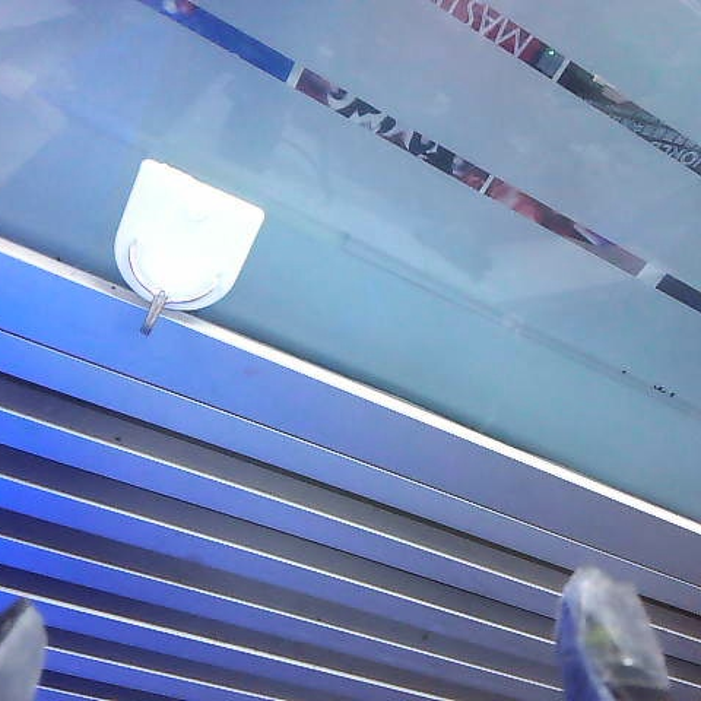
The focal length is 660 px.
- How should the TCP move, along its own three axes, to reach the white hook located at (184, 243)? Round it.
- In the end effector's own frame, reaching the white hook located at (184, 243) takes a move of 8 cm to the left, 4 cm down and 23 cm forward.
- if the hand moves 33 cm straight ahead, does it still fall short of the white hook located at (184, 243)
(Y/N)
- N
